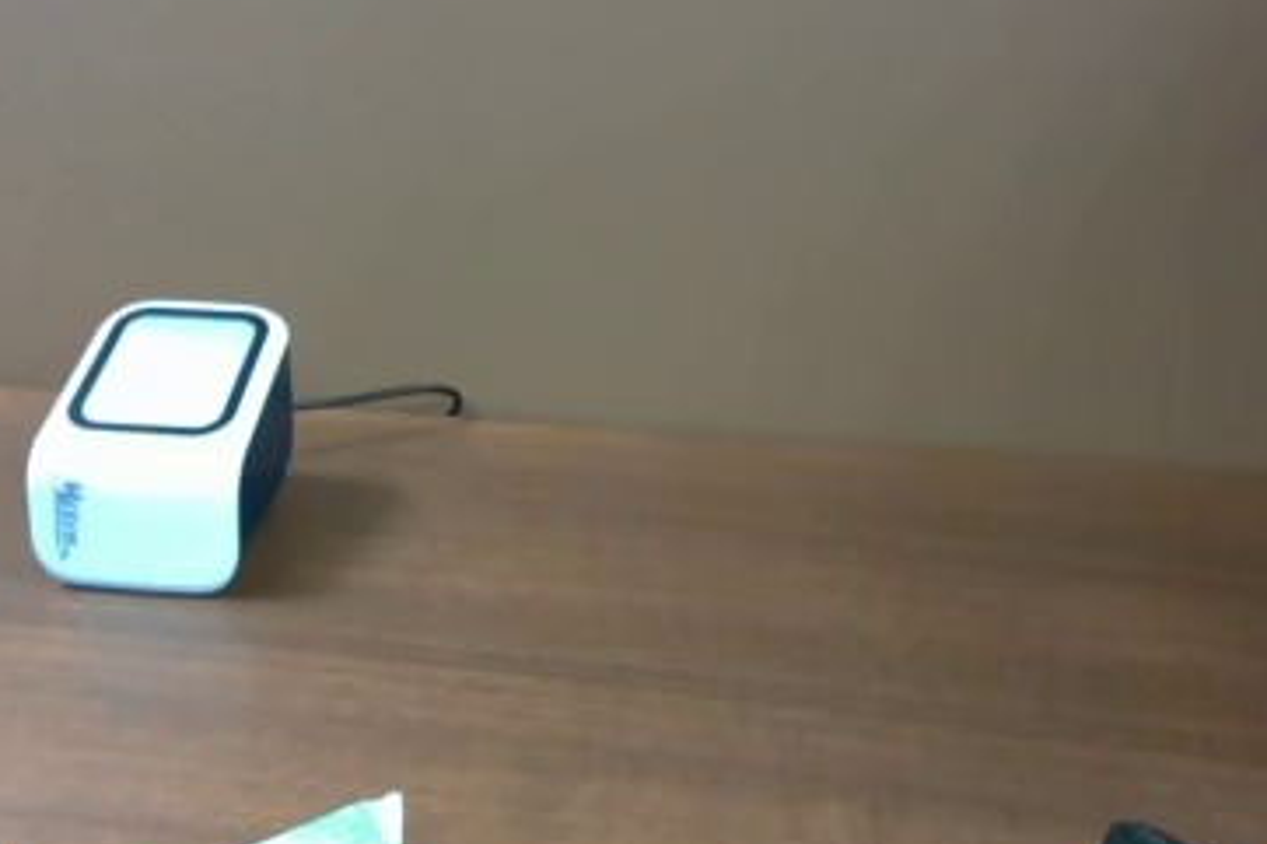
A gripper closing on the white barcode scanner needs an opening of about 10.2 cm.
